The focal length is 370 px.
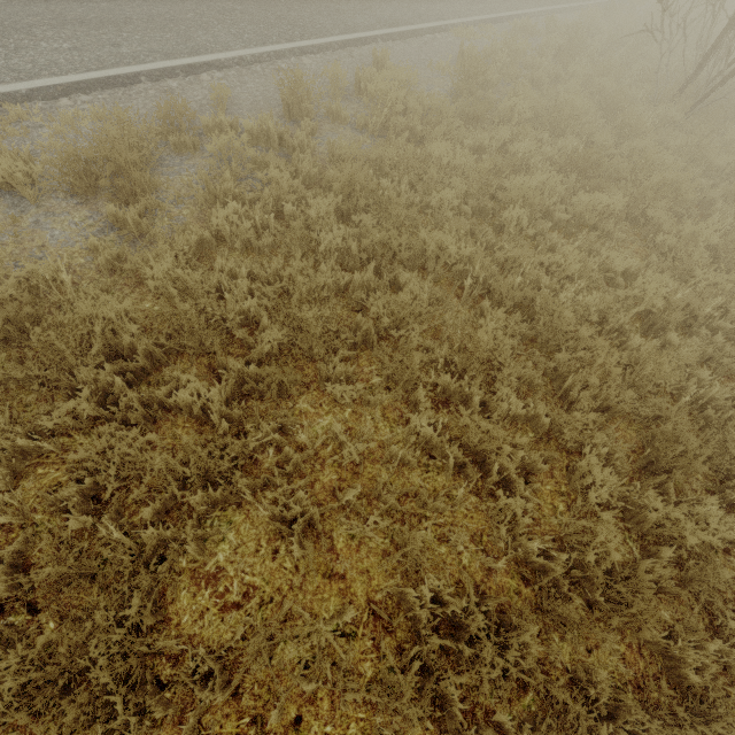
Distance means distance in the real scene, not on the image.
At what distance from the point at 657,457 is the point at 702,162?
279 inches

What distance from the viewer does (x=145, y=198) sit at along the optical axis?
4387 millimetres

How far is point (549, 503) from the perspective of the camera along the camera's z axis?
10.9ft

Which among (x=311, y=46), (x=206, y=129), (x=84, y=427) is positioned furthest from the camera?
(x=311, y=46)

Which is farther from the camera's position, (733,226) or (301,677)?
(733,226)

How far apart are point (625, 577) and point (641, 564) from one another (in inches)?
14.6

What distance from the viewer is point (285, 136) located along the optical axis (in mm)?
5477

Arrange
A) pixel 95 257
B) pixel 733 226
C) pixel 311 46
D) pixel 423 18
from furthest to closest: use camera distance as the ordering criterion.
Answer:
1. pixel 423 18
2. pixel 311 46
3. pixel 733 226
4. pixel 95 257

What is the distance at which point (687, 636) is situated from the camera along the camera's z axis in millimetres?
2680

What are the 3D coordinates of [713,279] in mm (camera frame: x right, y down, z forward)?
(4578, -1162, 4859)

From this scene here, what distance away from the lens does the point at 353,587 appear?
276 cm

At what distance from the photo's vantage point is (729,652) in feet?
8.96

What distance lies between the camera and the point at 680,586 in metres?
3.08

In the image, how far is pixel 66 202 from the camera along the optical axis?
439 centimetres

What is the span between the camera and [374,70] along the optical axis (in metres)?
7.43

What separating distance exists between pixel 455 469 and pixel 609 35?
14.5m

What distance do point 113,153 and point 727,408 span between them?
23.5 feet

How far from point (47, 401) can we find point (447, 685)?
151 inches

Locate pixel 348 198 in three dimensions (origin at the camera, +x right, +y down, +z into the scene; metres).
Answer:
(-0.27, -2.40, 5.20)

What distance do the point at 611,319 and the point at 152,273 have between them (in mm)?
4952

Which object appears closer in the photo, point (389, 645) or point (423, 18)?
point (389, 645)

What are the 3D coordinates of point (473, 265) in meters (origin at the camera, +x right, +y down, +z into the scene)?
(1.31, -1.26, 4.54)

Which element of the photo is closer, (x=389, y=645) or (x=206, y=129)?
(x=389, y=645)
